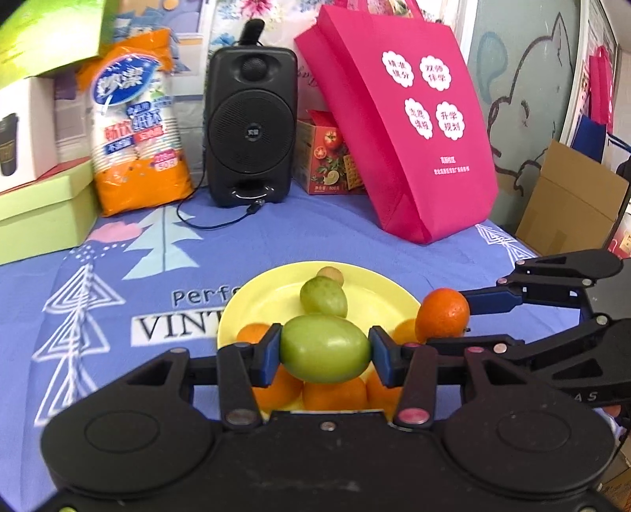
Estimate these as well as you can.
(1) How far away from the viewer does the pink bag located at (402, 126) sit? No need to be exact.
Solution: 38 centimeters
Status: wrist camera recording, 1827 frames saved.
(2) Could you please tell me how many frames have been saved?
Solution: The status message says that 1827 frames have been saved.
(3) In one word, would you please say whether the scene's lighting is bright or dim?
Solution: Bright
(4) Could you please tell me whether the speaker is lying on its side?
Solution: No, the speaker is standing upright.
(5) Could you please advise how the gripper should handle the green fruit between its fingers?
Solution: Please hold it with a gentle, steady grip so that it is neither bruised nor dropped.
